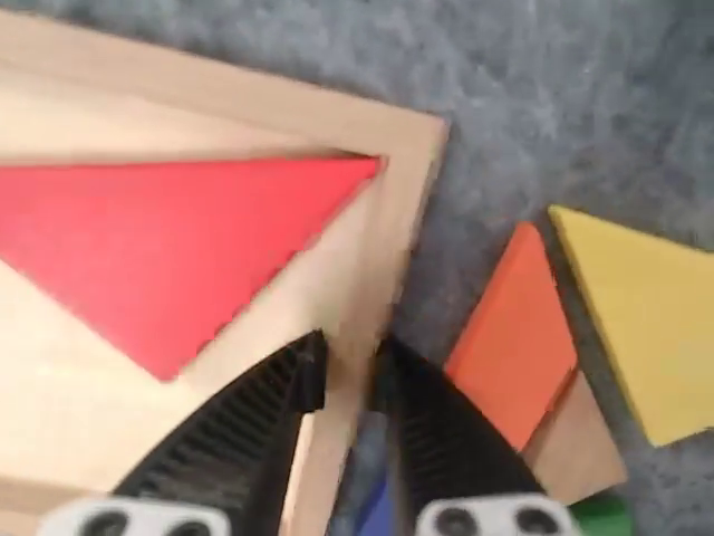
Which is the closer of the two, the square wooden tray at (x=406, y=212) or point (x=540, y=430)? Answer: the square wooden tray at (x=406, y=212)
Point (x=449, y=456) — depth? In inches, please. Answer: about 3.5 inches
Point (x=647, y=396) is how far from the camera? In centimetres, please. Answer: about 12.4 centimetres
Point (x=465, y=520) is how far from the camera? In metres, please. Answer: about 0.075 metres
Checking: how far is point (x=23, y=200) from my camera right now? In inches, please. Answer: about 4.3 inches
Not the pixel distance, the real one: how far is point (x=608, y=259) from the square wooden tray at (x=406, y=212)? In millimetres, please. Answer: about 46 millimetres
